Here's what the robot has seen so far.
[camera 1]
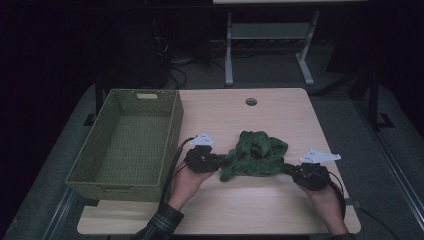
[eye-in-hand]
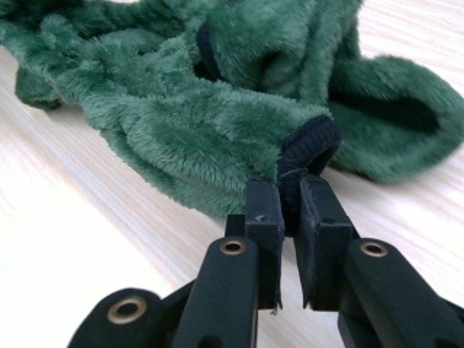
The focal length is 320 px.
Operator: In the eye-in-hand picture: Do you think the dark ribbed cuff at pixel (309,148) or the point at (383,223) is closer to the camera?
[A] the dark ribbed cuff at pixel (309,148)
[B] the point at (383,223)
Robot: [A]
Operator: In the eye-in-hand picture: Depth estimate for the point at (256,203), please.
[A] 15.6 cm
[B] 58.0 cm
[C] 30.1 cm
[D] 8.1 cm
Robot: [D]
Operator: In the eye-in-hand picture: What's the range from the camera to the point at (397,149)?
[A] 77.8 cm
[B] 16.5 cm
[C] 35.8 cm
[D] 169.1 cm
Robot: [B]
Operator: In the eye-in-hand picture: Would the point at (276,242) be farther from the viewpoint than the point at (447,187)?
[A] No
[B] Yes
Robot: [A]
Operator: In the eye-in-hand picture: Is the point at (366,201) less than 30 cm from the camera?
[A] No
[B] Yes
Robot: [B]
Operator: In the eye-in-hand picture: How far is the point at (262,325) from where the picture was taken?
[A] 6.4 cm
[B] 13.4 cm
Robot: [B]
